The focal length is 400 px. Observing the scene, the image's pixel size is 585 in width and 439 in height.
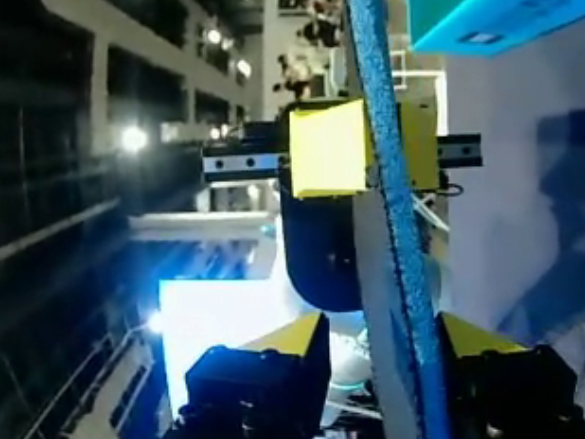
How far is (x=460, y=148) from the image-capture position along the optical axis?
0.596 feet

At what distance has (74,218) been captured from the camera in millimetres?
5236

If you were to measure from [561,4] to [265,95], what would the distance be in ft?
21.282

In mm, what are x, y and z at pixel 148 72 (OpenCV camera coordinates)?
(-2676, -2472, 6472)

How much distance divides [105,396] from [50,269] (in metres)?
2.091

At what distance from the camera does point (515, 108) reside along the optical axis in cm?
49.4

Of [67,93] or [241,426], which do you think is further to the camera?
[67,93]

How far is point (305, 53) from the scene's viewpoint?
5923mm

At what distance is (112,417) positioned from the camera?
530.5 centimetres

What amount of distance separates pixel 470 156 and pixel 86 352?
6285 mm

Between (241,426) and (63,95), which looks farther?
(63,95)

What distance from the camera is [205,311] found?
6.256 ft

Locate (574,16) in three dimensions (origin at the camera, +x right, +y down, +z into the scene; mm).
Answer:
(295, -216, 306)

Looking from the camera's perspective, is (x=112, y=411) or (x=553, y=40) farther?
(x=112, y=411)

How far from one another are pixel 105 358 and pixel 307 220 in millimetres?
6508

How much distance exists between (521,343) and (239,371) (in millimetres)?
587

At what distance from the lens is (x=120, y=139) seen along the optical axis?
237.56 inches

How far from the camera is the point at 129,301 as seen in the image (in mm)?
6227

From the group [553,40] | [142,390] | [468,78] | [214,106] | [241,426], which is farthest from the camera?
[214,106]

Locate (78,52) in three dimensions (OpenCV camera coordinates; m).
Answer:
(-3.334, -2.282, 4.967)

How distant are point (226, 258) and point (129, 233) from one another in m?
1.696

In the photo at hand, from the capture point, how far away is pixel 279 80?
6351 millimetres

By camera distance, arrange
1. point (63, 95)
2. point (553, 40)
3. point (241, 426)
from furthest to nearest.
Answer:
point (63, 95) → point (553, 40) → point (241, 426)
